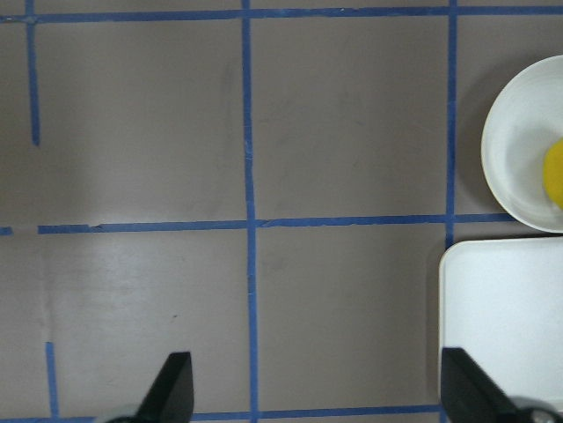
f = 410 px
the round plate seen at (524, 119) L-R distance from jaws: Right by 10.6in.
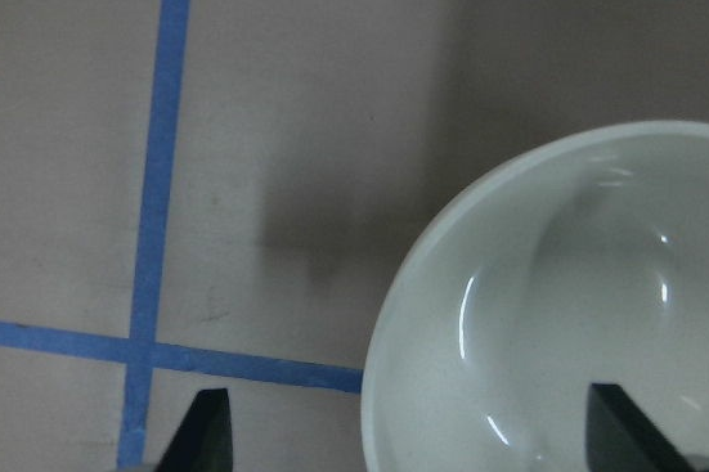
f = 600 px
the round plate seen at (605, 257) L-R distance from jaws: Right by 3.1in.
